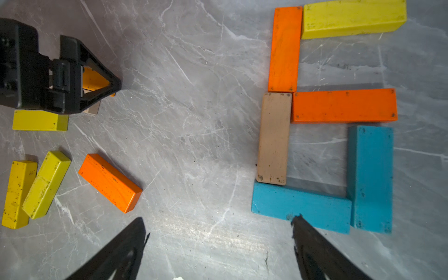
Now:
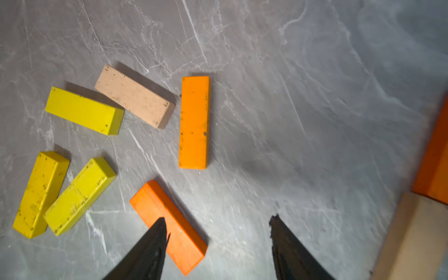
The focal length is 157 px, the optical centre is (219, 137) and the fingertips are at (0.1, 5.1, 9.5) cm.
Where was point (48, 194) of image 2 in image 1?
[23, 189]
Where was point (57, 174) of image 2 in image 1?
[27, 173]
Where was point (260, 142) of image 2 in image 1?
[162, 99]
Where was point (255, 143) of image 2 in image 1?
[159, 100]
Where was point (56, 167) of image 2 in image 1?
[25, 168]
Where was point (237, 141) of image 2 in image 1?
[147, 104]
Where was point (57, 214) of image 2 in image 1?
[30, 202]
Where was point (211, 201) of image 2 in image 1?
[139, 155]
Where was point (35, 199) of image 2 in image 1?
[14, 197]
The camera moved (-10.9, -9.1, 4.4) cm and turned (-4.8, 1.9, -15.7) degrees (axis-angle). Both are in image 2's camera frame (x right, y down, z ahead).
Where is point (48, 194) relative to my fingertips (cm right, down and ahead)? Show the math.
Match in image 1: (23, 189)
Lens distortion: small
With the camera's turn undone = (23, 189) rotated by (4.8, -1.9, 15.7) degrees = (6, 120)
Parallax in y = 120 − 194 = -74 px
Pixels from centre = 120 − 137 = -17 px
Depth = (focal length × move down − pixels from centre × move ahead) / parallax = (157 × (-9.1) − (-17) × 4.4) / (-74) = (-1428.7 − (-74.8)) / (-74) = -1353.9 / (-74) = 18.3 cm
Right of the camera ≈ -19.9 cm
Down from the camera ≈ 6.3 cm
Offset = (right, down, depth) − fingertips = (-19.9, 6.3, 18.3) − (0.1, 5.1, 9.5) = (-20.0, 1.2, 8.8) cm
Between the fingers? no
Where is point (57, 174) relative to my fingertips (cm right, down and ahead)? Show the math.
Match in image 1: (27, 173)
Lens distortion: small
With the camera's turn undone = (27, 173) rotated by (4.8, -1.9, 15.7) degrees = (13, 105)
Parallax in y = 105 − 174 = -69 px
Pixels from centre = 105 − 137 = -32 px
Depth = (focal length × move down − pixels from centre × move ahead) / parallax = (157 × (-9.1) − (-32) × 4.4) / (-69) = (-1428.7 − (-140.8)) / (-69) = -1287.9 / (-69) = 18.7 cm
Right of the camera ≈ -19.4 cm
Down from the camera ≈ 4.2 cm
Offset = (right, down, depth) − fingertips = (-19.4, 4.2, 18.7) − (0.1, 5.1, 9.5) = (-19.5, -0.9, 9.2) cm
Between the fingers? no
